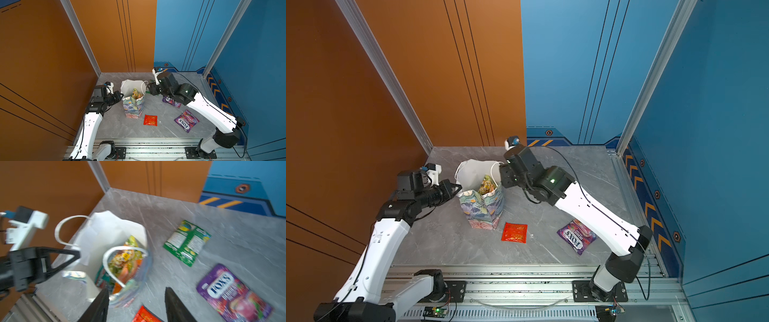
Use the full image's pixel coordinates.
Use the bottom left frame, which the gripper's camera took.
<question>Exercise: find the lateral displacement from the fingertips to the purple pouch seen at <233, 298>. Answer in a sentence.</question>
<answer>To line the gripper up with the purple pouch seen at <233, 298>, it needs to move 0.307 meters to the right.</answer>
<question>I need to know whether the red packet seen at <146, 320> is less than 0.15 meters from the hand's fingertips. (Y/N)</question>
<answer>N.</answer>
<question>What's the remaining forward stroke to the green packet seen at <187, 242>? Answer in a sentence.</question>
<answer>The axial distance from the jaws to the green packet seen at <187, 242> is 0.311 meters.</answer>
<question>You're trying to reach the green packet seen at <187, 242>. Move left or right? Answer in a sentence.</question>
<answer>To bring the tool in line with the green packet seen at <187, 242>, nudge it right.</answer>
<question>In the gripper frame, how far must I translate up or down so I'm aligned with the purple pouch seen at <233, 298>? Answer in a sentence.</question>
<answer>In the wrist view, the vertical jog that puts the tool tip in line with the purple pouch seen at <233, 298> is 0.231 meters down.</answer>
